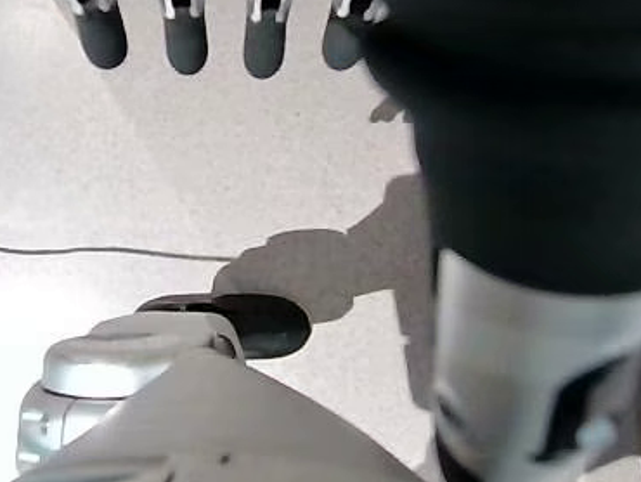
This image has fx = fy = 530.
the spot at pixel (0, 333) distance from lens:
57 cm
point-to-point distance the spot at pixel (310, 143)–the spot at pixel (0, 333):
44 cm
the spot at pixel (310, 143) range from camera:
68 cm
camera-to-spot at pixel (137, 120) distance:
65 cm
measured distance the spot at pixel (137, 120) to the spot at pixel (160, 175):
8 cm
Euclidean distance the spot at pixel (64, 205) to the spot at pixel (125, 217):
8 cm
